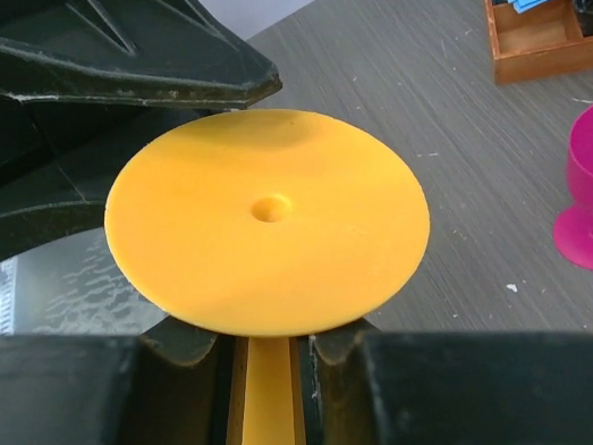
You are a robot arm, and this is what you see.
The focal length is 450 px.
Compared with pixel (507, 15), is pixel (123, 58) farther from the camera?
A: Yes B: No
B
Estimate, in the real 3D scene, the distance from pixel (24, 260) to pixel (206, 39).
A: 1.313 m B: 0.784 m
B
For my depth test, please say which of pixel (24, 260) and pixel (263, 85) is the farther object.
A: pixel (24, 260) B: pixel (263, 85)
A
Which of pixel (206, 39) and pixel (498, 148) is at the greater distance from the camera?
A: pixel (206, 39) B: pixel (498, 148)
B
Depth to pixel (441, 9), please.
A: 1.255 m B: 0.657 m
B
